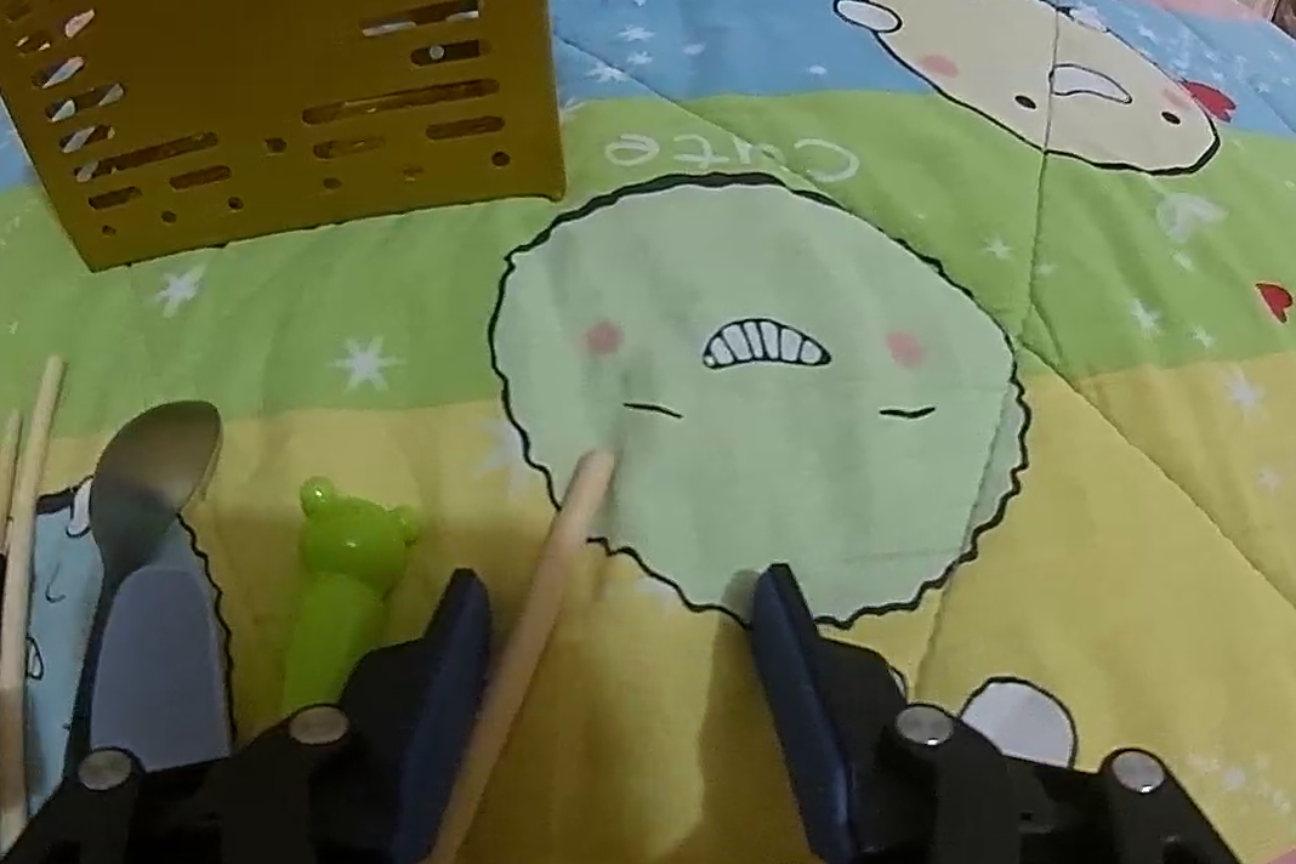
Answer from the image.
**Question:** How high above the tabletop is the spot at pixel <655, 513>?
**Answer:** 0.000 m

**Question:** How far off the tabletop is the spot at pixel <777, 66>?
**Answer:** 0.000 m

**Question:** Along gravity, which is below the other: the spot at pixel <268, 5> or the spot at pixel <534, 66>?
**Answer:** The spot at pixel <534, 66>

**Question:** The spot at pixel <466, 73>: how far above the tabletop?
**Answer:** 0.033 m

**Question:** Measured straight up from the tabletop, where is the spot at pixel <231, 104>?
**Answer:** 0.038 m

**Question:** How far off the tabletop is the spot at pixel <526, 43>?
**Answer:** 0.038 m

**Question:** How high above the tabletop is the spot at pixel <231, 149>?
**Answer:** 0.025 m

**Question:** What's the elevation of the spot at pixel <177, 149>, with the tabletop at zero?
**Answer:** 0.029 m

